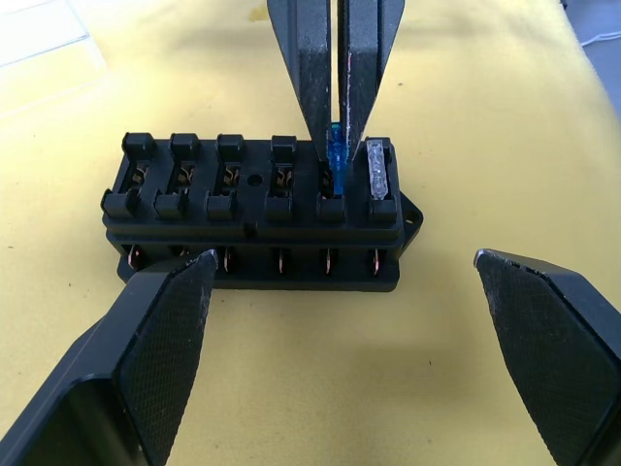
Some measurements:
**Question:** Can you tell if the grey fuse at (378,174) is more than 76 millimeters away from the camera? True or false?
**Answer:** true

**Question:** Report the depth value at the black fuse box at (251,209). Measure in mm. Number only.
**Answer:** 110

**Question:** What's the spatial distance between the grey fuse at (378,174) and the point at (102,33) (mm)? Number only.
**Answer:** 175

**Question:** What's the distance from my viewpoint to the blue fuse at (336,162) (mm)? Number only.
**Answer:** 107

**Question:** depth from camera for the point at (357,304)
Measure in mm. Number only.
**Answer:** 120

**Question:** I need the actual distance from the blue fuse at (336,162) to the black fuse box at (251,209), not the on-screen one. Measure in mm. Number only.
**Answer:** 28

**Question:** Can you tell how far the point at (102,33) is from the camera (mm)? Number only.
**Answer:** 195

